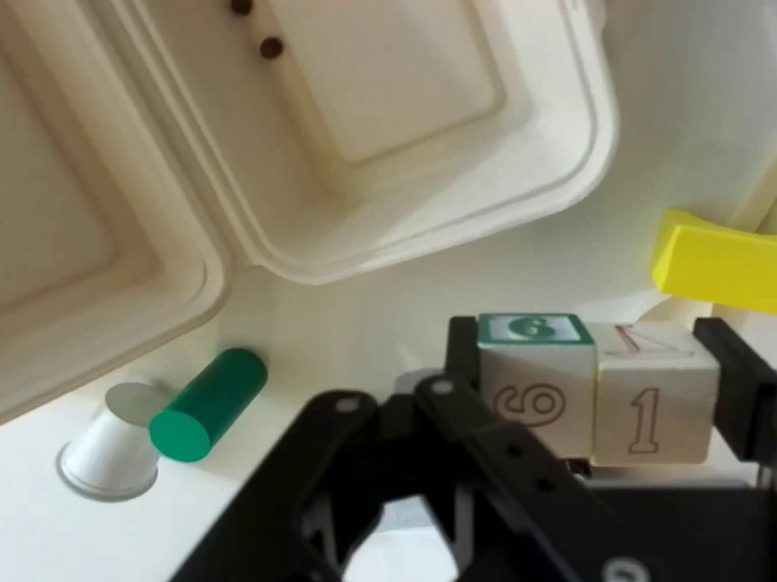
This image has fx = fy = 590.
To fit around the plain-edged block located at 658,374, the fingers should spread 1.2 inches.
